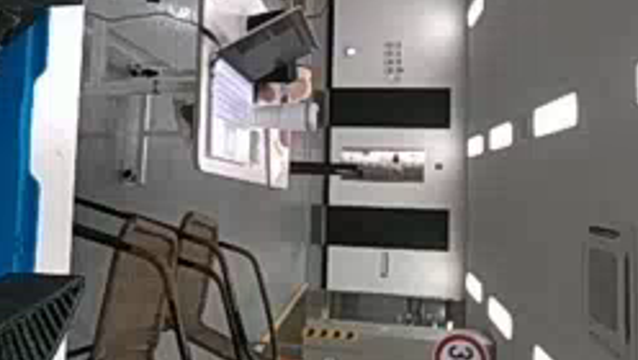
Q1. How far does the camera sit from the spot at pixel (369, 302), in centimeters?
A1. ~996.6cm

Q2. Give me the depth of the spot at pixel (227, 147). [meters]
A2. ~1.408m

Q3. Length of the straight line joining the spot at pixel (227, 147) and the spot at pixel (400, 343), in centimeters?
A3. ~716.1cm

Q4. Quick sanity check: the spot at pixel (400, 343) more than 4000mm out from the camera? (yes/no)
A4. Yes

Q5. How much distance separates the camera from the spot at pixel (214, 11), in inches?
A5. ~51.3in

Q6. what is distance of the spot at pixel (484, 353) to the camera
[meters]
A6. ~4.826m

